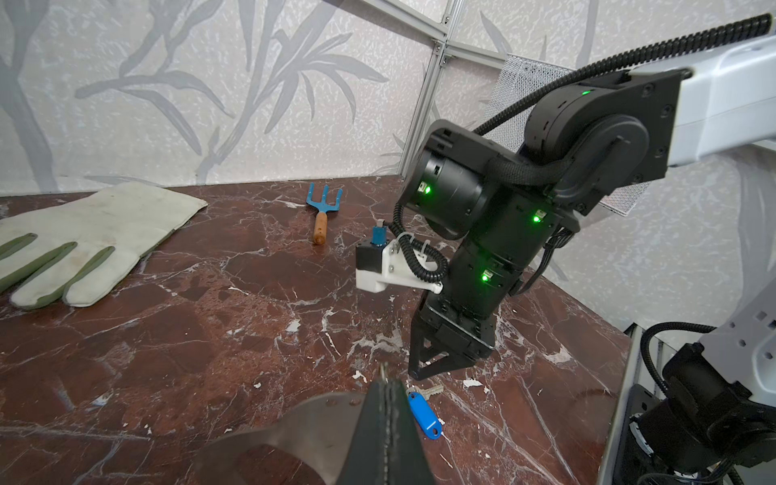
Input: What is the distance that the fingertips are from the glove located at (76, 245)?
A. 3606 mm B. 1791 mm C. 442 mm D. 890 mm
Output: C. 442 mm
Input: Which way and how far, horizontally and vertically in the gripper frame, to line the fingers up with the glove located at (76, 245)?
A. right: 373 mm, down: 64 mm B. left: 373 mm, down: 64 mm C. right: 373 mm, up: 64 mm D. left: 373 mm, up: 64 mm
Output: B. left: 373 mm, down: 64 mm
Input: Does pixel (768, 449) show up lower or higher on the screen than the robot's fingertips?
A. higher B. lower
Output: B. lower
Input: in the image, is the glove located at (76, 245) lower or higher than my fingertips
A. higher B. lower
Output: A. higher
